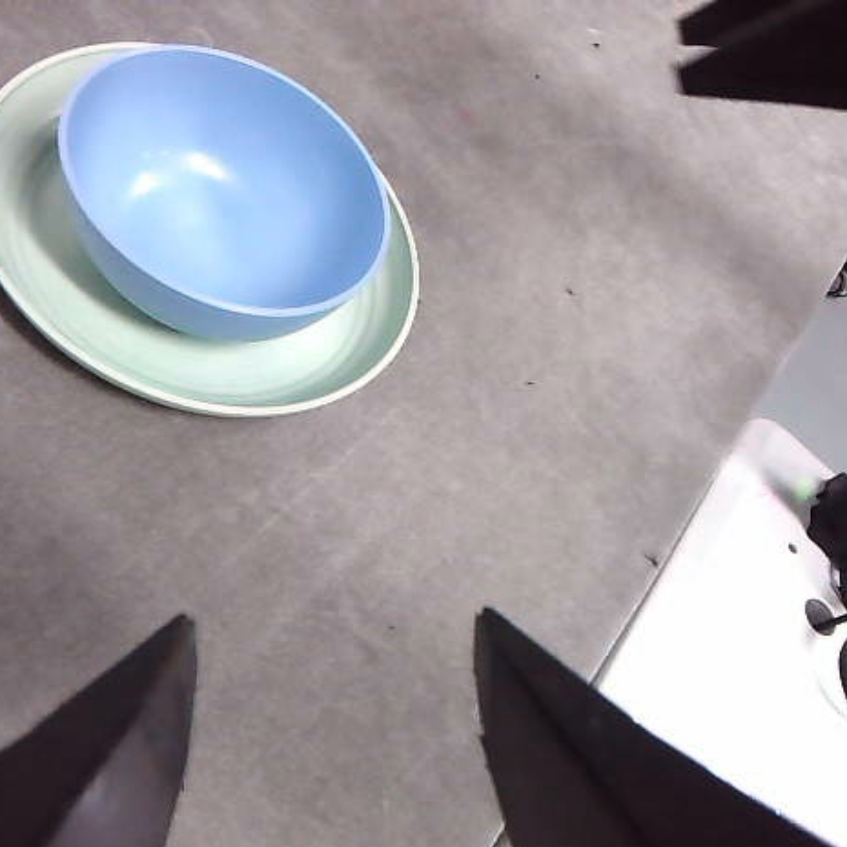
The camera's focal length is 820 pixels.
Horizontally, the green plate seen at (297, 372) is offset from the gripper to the left.
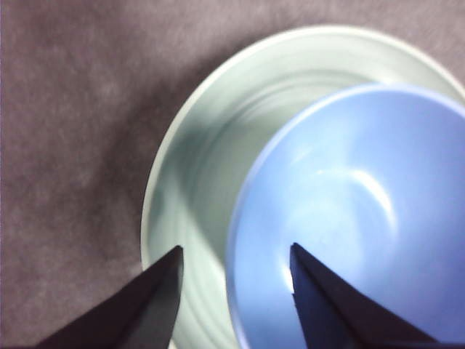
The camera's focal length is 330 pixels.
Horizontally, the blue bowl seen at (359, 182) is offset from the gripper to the right.
